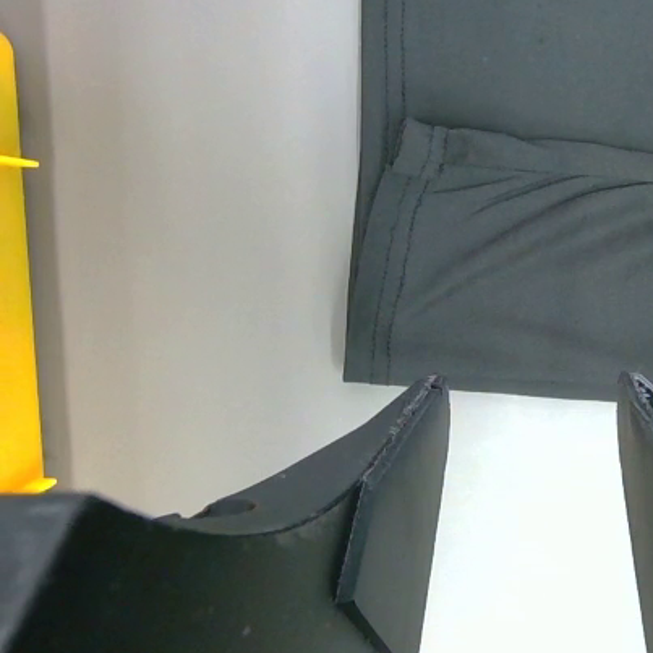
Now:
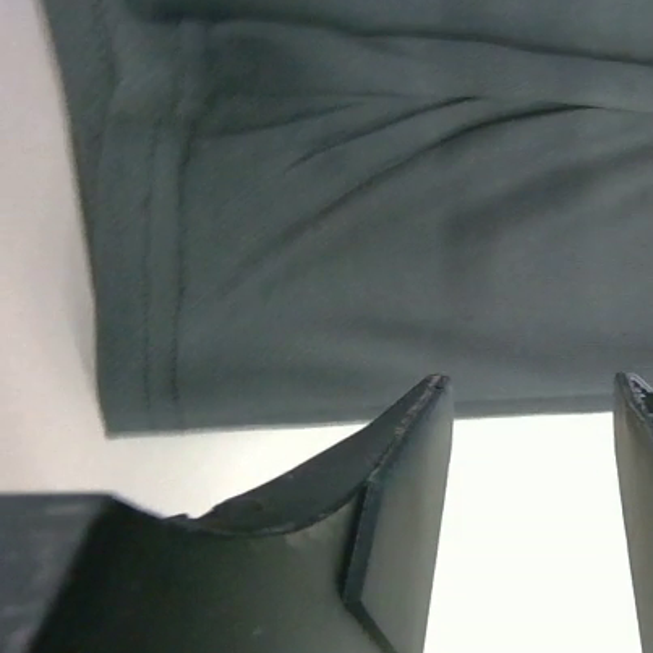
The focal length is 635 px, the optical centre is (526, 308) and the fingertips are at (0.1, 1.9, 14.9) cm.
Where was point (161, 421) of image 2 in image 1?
[377, 372]
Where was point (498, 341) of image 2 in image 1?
[594, 341]
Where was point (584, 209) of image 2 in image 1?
out of view
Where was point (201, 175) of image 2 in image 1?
[425, 215]
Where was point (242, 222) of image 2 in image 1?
[442, 246]
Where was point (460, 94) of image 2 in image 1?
[578, 173]
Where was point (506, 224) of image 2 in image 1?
[602, 258]
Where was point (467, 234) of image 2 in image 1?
[576, 263]
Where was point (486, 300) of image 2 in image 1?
[588, 310]
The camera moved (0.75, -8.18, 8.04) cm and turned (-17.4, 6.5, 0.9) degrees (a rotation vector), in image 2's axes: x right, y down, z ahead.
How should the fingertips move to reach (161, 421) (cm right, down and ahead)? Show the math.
In image 1: (377, 372)
Lens distortion: small
Without the rotation = (377, 372) rotated by (17.4, -6.5, -0.9) degrees = (295, 179)
Disparity in y = 179 - 421 = -242 px
Pixels from centre = 179 - 308 = -129 px
Depth = (focal length · move down - pixels from centre · move ahead) / disparity = (635 · (-8.18) - (-129) · 8.04) / (-242) = (-5194.3 - (-1037.16)) / (-242) = -4157.14 / (-242) = 17.2 cm
Right of the camera ≈ -10.1 cm
Down from the camera ≈ 3.1 cm
Offset = (right, down, depth) - fingertips = (-10.1, 3.1, 17.2) - (0.1, 1.9, 14.9) = (-10.2, 1.2, 2.3) cm
Would the fingertips close on that exact spot? no
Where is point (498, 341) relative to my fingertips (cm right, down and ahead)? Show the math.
In image 1: (594, 341)
Lens distortion: small
Without the rotation = (594, 341) rotated by (17.4, -6.5, -0.9) degrees = (521, 144)
Disparity in y = 144 - 341 = -197 px
Pixels from centre = 144 - 308 = -164 px
Depth = (focal length · move down - pixels from centre · move ahead) / disparity = (635 · (-8.18) - (-164) · 8.04) / (-197) = (-5194.3 - (-1318.56)) / (-197) = -3875.74 / (-197) = 19.7 cm
Right of the camera = (x - centre x) · depth / focal length = (498 - 526) · 19.7 / 635 = -0.9 cm
Down from the camera = (y - centre y) · depth / focal length = (341 - 308) · 19.7 / 635 = 1.0 cm
Offset = (right, down, depth) - fingertips = (-0.9, 1.0, 19.7) - (0.1, 1.9, 14.9) = (-1.0, -0.9, 4.8) cm
Would the fingertips close on that exact spot? no
